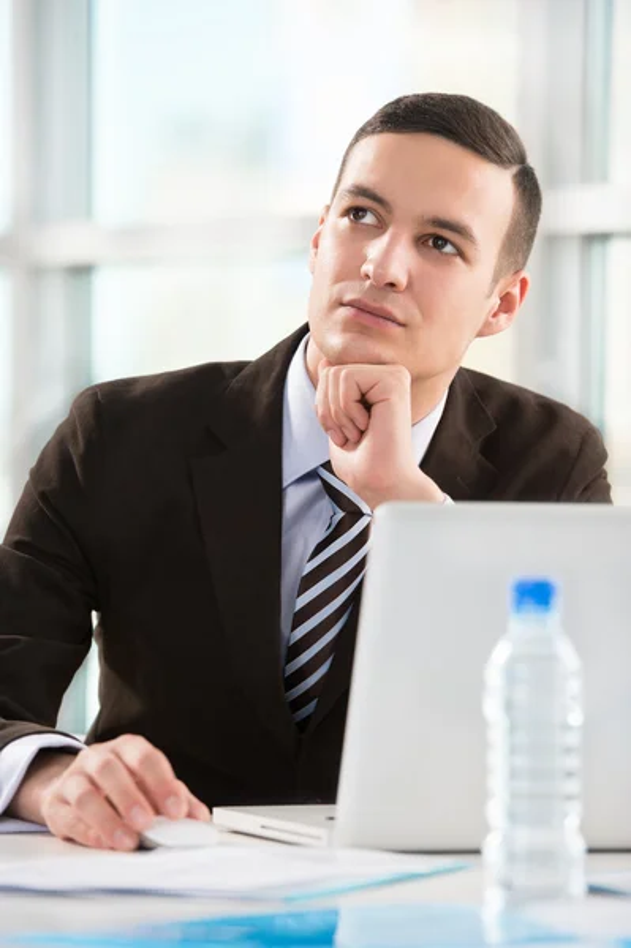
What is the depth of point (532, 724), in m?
2.18
